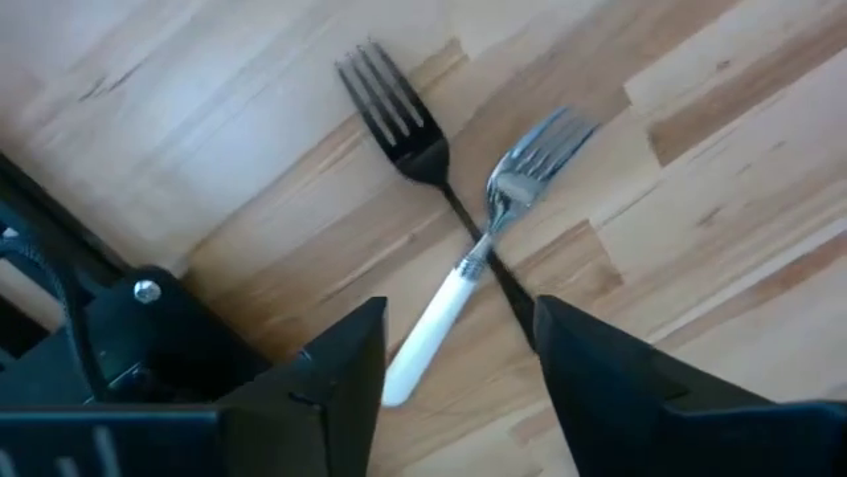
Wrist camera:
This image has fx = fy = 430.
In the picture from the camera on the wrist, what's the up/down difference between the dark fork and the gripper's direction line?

up 1.6 inches

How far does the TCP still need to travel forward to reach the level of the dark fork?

approx. 3.1 inches

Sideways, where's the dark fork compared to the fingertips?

left 0.8 inches

